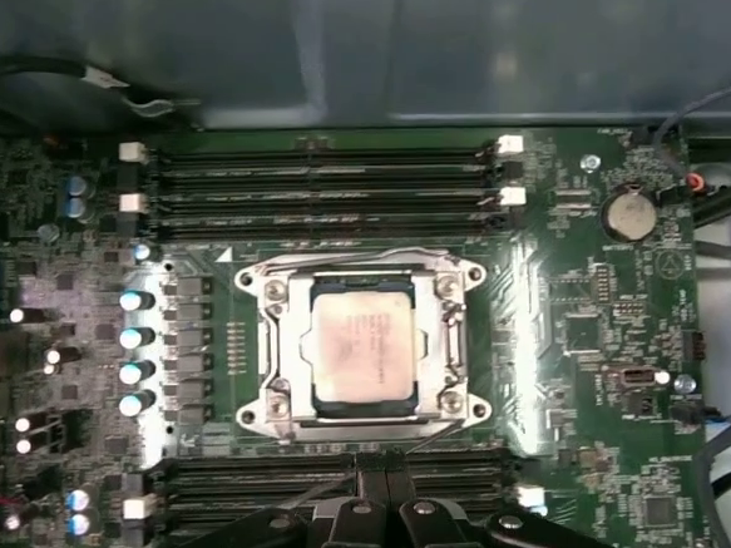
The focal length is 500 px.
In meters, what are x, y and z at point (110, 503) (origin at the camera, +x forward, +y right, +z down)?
(0.194, -0.102, 0.092)

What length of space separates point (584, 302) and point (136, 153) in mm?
190

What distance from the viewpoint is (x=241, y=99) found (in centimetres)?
18.9

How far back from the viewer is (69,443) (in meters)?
0.189

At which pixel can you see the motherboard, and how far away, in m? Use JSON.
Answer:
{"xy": [582, 336], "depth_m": 0.209}

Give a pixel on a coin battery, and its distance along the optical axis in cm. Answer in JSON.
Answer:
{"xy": [630, 215], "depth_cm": 20.7}

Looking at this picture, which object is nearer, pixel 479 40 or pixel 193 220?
pixel 479 40

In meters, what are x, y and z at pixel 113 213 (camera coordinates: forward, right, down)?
(0.203, -0.104, -0.025)

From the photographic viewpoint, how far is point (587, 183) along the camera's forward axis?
0.701 feet

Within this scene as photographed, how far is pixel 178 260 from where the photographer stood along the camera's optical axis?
202 millimetres

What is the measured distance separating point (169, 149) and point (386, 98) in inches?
3.62

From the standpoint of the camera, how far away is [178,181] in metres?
0.201

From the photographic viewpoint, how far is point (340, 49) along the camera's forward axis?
152 mm

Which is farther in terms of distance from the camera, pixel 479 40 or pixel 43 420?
pixel 43 420

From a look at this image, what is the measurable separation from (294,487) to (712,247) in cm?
21.1

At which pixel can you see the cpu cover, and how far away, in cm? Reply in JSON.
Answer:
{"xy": [282, 336], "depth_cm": 19.7}

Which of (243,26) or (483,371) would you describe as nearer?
(243,26)

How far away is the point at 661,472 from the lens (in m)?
0.207

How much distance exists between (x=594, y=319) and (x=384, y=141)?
0.379ft

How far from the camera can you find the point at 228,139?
0.207 meters
